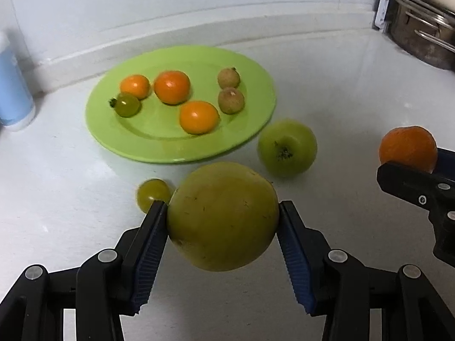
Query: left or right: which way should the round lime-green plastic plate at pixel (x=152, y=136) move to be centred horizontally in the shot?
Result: right
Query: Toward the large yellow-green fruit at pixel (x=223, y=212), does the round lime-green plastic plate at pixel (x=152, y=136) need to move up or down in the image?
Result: down
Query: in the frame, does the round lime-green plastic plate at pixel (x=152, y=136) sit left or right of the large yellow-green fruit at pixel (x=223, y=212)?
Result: left
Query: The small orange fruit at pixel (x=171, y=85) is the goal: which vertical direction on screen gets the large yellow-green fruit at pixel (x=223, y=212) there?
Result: up
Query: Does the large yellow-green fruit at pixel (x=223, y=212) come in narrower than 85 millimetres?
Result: yep
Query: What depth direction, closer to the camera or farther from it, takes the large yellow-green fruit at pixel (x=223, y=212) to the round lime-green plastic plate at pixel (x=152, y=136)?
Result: farther
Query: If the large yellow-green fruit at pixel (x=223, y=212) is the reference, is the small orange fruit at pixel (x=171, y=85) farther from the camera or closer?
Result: farther
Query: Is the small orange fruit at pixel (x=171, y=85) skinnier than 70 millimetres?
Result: yep
